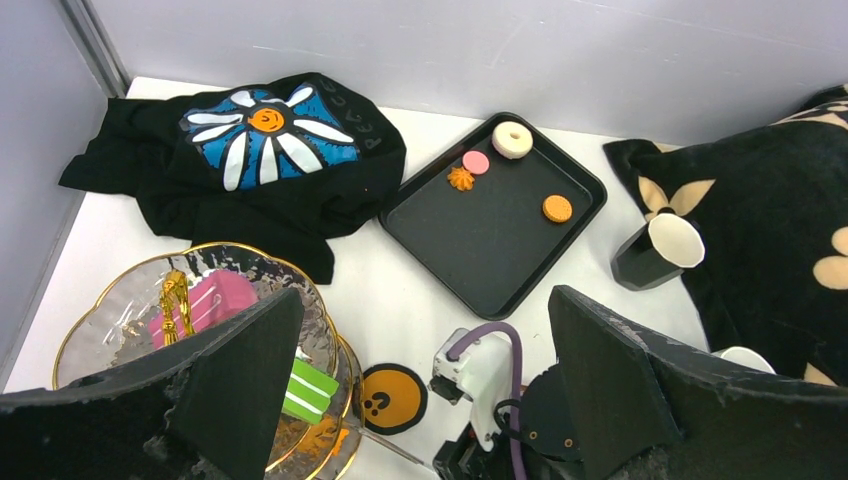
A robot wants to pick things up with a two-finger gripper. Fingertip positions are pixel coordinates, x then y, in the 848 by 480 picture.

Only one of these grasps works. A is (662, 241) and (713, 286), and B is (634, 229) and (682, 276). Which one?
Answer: B

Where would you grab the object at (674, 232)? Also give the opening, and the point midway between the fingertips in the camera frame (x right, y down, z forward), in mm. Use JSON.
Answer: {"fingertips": [[638, 225], [684, 275]], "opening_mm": 90, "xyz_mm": [323, 12, 605]}

